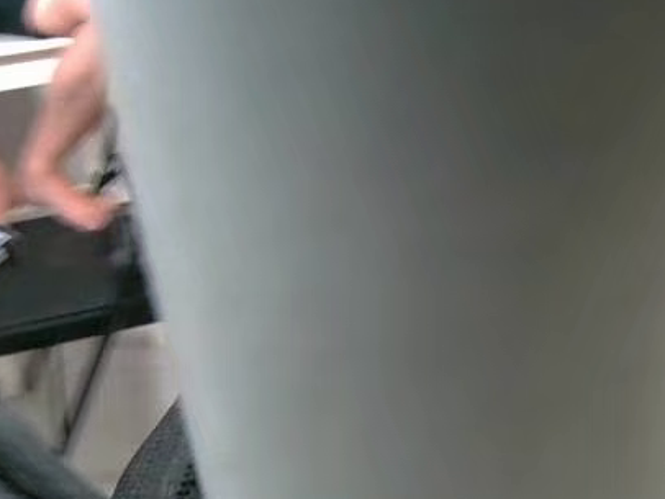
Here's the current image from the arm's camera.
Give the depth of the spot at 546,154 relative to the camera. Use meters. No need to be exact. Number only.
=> 0.04
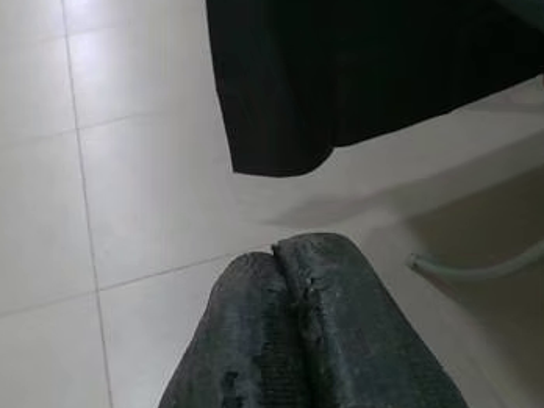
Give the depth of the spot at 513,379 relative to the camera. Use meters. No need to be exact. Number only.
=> 0.91
